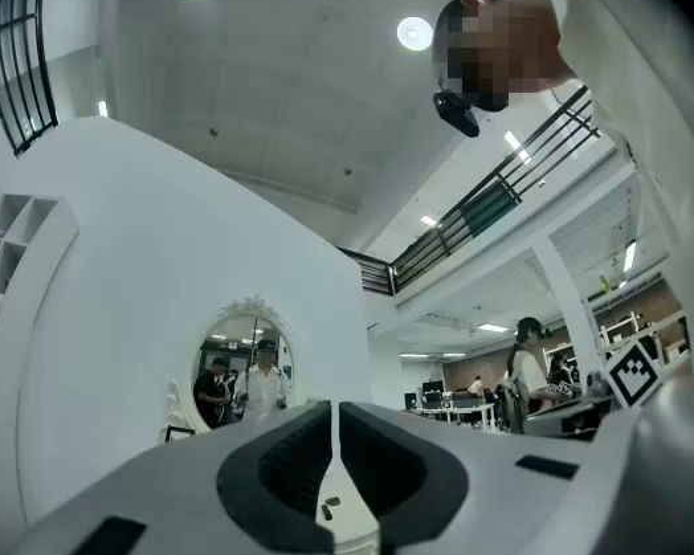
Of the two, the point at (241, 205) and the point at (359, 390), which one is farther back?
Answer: The point at (241, 205)
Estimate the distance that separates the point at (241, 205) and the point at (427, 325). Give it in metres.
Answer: 4.14 metres
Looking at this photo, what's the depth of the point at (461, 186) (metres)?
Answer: 4.27 metres
